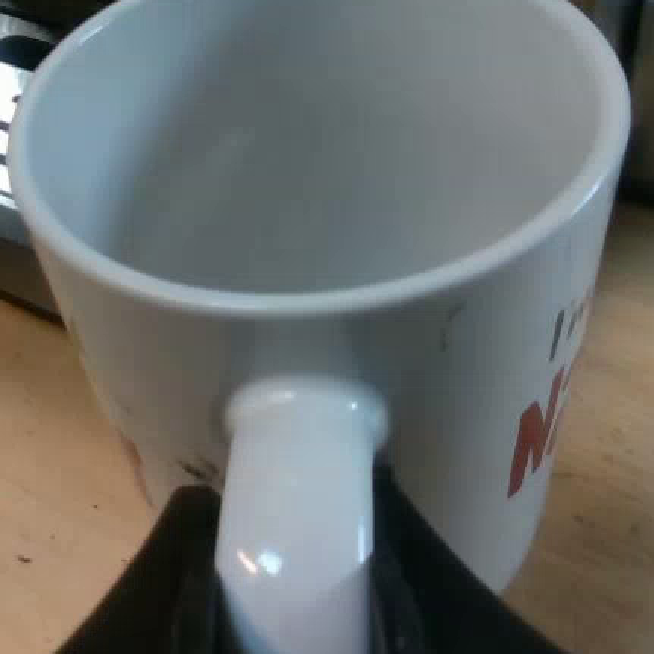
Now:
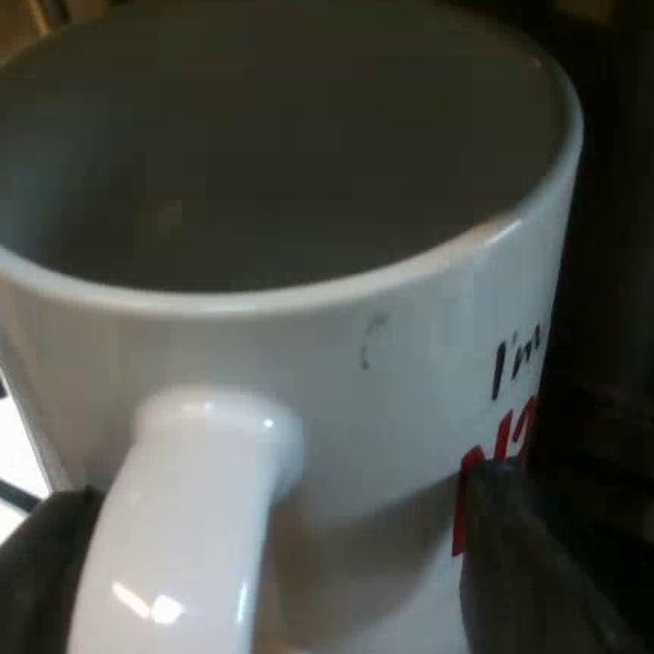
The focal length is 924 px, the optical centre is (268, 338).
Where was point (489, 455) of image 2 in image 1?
on the gripper
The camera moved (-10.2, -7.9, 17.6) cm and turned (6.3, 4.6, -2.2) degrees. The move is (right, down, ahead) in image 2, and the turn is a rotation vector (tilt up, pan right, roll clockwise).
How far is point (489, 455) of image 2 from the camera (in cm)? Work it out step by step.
Same point in image 1: it moves with the camera, so can't triangulate
Depth by eye ≈ 13.0 cm
